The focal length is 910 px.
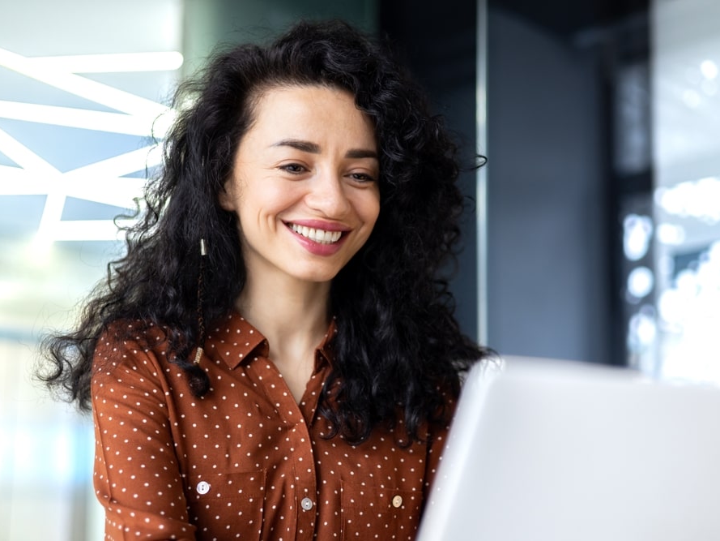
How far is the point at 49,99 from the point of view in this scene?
103 inches

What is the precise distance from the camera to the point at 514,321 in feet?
12.6

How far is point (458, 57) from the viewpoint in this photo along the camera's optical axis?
395cm

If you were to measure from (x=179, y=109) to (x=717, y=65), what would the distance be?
257 cm

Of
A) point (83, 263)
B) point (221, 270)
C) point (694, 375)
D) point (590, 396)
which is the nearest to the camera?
point (590, 396)

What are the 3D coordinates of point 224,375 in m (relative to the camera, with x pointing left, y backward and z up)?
(0.23, -1.53, -0.18)

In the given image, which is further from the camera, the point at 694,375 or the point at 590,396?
the point at 694,375

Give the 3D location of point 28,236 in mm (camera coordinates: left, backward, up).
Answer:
(925, -2545, 95)

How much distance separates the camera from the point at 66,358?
179cm

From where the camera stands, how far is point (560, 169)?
3973 millimetres

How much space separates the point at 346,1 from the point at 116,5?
110cm

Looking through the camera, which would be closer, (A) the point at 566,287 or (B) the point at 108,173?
(B) the point at 108,173

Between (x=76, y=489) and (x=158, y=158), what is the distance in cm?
102

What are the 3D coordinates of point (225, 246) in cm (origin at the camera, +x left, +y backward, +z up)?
(25, -167, 4)

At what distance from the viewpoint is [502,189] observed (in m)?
3.91

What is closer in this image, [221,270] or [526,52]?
[221,270]

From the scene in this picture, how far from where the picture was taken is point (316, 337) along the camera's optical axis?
1673mm

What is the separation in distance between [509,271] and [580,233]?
37cm

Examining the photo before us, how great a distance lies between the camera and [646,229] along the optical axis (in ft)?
12.6

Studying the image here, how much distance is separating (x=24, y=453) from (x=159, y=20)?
1.41m

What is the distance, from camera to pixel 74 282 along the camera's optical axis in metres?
2.66

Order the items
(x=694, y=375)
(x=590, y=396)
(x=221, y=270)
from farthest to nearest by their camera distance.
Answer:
(x=694, y=375) > (x=221, y=270) > (x=590, y=396)

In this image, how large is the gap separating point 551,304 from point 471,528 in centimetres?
345
